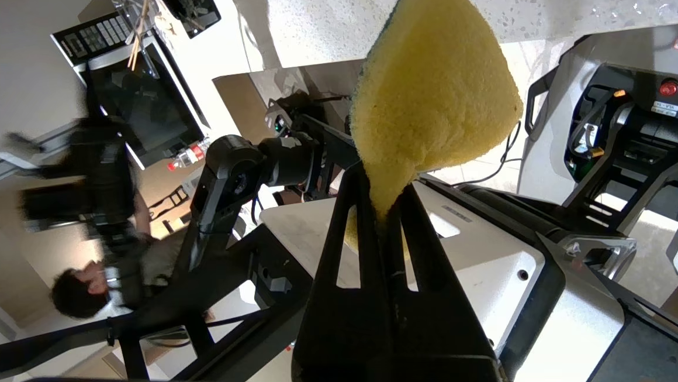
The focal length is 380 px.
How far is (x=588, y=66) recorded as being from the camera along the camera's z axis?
0.806 meters

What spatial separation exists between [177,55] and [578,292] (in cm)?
122.0

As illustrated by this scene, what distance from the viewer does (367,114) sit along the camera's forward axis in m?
0.106

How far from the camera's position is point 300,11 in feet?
1.493

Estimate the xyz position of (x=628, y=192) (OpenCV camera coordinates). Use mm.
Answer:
(611, 4, 786)

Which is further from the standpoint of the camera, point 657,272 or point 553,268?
point 657,272

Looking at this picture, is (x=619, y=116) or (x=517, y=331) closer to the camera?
(x=517, y=331)

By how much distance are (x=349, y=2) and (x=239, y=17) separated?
12.79 inches

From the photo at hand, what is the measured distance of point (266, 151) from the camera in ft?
2.080

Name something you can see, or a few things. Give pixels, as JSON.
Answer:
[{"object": "person", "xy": [100, 272]}]

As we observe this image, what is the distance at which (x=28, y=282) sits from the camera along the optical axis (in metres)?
2.659

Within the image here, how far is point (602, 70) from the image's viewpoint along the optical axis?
2.595 ft

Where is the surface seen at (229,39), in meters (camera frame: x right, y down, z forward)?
(-0.210, -0.290, 0.722)

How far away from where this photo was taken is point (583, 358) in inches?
13.49

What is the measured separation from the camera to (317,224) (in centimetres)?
34.2

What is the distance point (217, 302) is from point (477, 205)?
1.050 feet

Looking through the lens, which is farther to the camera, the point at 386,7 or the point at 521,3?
the point at 386,7

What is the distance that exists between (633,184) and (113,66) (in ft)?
4.752
